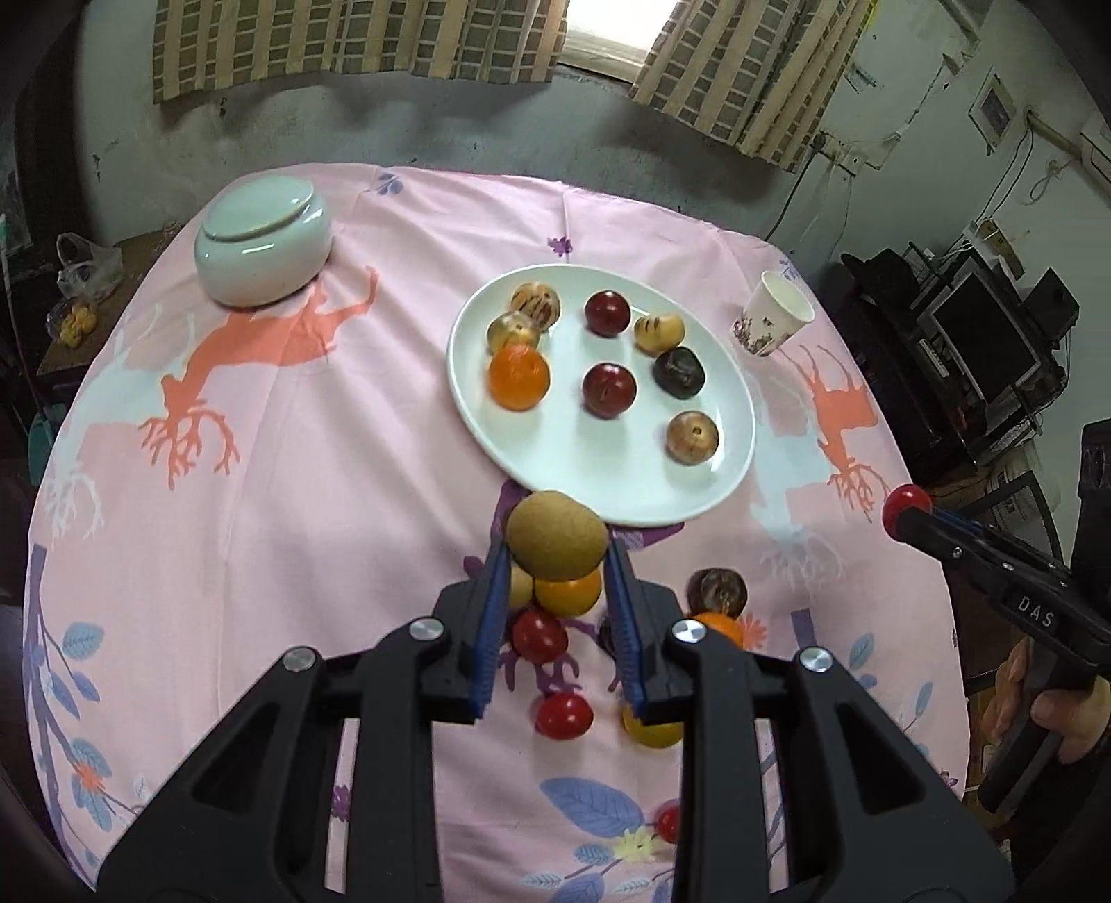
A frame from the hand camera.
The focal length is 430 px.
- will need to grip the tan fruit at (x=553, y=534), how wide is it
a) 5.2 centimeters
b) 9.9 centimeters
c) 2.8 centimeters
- c
